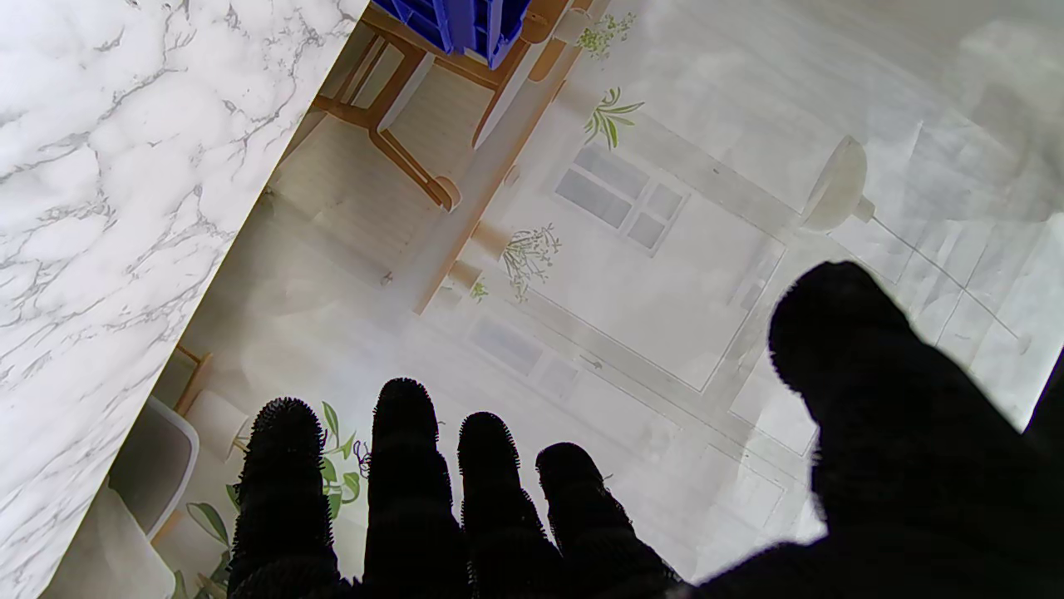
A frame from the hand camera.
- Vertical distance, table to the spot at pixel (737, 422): 23.6 inches.
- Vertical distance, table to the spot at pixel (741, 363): 22.3 inches.
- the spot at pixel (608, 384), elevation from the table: 17.2 inches.
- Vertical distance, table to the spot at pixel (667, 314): 17.7 inches.
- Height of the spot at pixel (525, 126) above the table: 6.8 inches.
